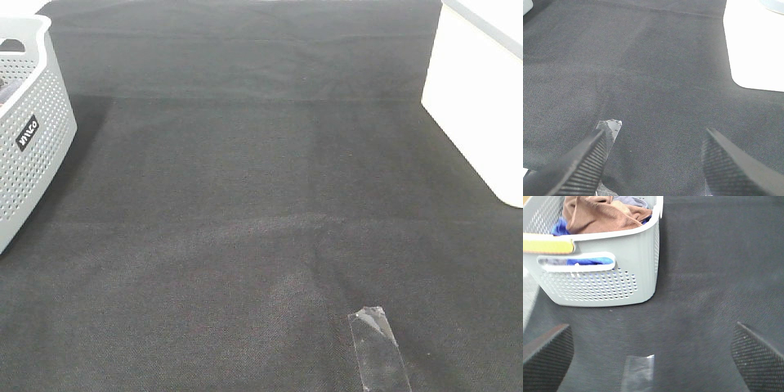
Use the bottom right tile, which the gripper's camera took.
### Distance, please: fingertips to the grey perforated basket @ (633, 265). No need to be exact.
22 cm

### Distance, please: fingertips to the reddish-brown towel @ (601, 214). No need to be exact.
40 cm

